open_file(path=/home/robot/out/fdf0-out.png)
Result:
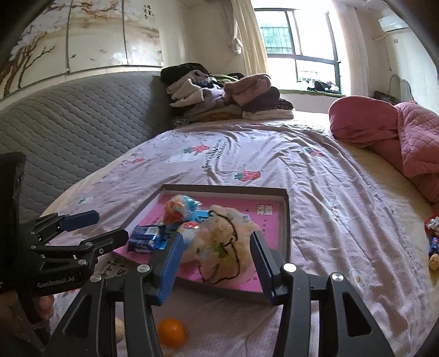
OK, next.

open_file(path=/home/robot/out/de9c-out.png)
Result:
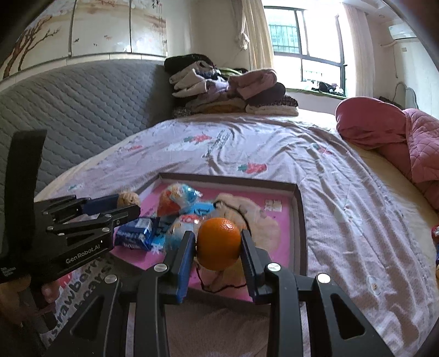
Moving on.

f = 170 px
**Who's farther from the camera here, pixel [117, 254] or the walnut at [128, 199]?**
pixel [117, 254]

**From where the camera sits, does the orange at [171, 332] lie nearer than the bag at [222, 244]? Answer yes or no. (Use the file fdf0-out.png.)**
yes

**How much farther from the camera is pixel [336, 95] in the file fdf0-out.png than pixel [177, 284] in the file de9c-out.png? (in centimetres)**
185.2 centimetres

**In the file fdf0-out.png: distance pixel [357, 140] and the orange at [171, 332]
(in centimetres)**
around 85.4 centimetres

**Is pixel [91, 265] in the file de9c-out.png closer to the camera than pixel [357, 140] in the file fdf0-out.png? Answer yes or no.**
yes

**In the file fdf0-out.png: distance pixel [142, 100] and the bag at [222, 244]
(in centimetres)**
around 125.6 centimetres

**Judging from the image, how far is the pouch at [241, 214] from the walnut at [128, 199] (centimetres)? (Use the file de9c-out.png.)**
around 13.6 centimetres

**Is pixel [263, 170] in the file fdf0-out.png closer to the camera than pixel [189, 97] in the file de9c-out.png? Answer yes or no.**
yes

